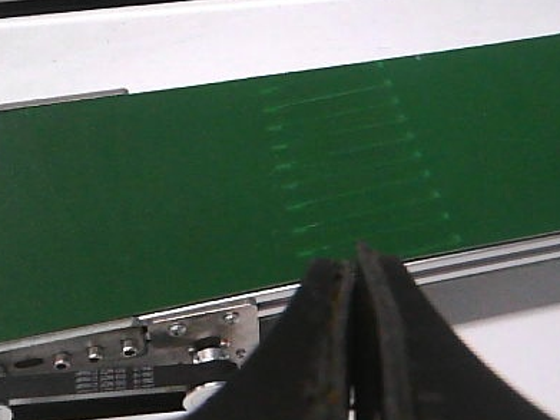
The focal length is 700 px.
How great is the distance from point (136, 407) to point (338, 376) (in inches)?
10.78

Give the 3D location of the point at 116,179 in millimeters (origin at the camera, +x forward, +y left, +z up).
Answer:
(380, 85, 16)

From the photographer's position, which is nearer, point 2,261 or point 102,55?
point 2,261

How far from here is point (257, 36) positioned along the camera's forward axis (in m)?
0.555

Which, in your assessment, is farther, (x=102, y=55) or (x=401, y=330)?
(x=102, y=55)

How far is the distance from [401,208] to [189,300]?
114mm

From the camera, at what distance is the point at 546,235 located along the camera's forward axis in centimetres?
34.3

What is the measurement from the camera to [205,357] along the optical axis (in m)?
0.340

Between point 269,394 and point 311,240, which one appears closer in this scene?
point 269,394

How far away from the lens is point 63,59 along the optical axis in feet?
1.785

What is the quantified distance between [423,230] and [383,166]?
46 mm

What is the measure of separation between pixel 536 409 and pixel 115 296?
28.2cm

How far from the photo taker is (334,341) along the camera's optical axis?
90 millimetres

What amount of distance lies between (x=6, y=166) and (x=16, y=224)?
0.041m

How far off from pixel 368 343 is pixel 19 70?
0.493 m

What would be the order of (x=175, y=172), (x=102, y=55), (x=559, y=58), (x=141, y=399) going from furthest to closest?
(x=102, y=55) → (x=559, y=58) → (x=175, y=172) → (x=141, y=399)

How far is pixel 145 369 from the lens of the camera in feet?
1.084

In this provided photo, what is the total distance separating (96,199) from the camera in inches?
14.64

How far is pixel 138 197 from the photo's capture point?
0.371 meters

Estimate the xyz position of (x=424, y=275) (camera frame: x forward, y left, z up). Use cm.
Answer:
(34.5, -7.1, -3.3)

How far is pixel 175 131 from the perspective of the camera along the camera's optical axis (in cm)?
40.0

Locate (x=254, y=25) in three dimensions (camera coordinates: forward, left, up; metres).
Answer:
(0.564, 0.021, 0.150)

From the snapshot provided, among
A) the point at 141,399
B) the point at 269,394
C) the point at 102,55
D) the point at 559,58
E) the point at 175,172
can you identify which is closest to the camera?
the point at 269,394
